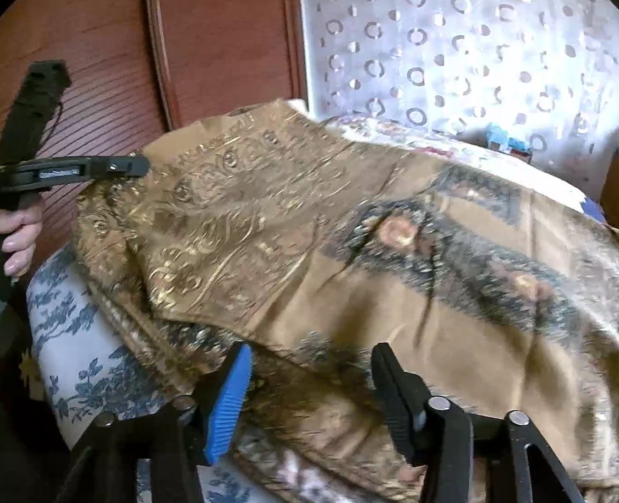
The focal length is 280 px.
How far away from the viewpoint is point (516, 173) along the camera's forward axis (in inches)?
39.78

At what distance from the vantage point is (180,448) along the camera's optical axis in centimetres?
5.3

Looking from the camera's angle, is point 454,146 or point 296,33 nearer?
point 296,33

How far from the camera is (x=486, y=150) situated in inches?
46.76

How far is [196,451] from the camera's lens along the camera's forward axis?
57 millimetres

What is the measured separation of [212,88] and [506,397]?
0.994 metres

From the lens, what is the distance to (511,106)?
1.367m

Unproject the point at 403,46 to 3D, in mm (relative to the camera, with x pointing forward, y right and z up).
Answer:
(1495, 618, 1412)

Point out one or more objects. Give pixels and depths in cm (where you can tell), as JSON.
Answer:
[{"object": "wooden wardrobe", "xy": [98, 57]}, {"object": "blue floral sheet", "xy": [84, 378], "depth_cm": 18.2}]

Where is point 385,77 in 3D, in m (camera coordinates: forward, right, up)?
(1.718, 0.526, 1.250)

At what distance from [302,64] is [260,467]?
1399mm

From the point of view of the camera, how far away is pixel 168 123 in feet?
2.291

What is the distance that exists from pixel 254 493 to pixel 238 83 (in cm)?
106.9

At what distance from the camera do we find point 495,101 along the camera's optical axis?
141.8 cm

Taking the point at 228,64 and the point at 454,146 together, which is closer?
the point at 228,64

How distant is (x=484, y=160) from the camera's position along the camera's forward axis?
43.57 inches

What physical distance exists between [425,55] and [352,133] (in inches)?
38.42

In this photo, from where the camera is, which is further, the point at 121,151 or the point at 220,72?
the point at 220,72
